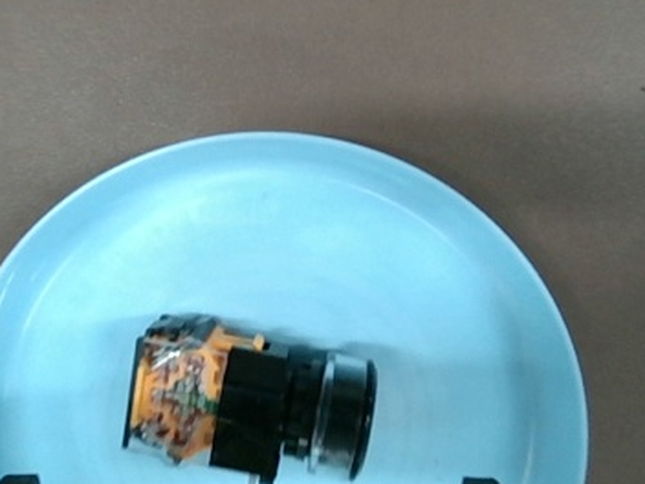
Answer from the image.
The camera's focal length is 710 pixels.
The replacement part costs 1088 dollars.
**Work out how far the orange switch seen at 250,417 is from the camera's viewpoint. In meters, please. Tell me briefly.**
0.186 metres or so.

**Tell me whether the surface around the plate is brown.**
Yes, it's brown.

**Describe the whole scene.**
A round, light blue plate sits on a plain brown surface. On it lies what looks like a push-button switch on its side, with a clear and orange body at one end and a black round part at the other. Small dark tips show at the bottom edge of the photo.

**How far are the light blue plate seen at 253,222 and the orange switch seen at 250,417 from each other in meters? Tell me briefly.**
The distance is about 0.054 metres.

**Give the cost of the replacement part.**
1088 dollars

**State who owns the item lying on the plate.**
I can't tell who owns it from the photo.

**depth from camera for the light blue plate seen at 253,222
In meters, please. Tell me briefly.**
The depth is 0.203 metres.

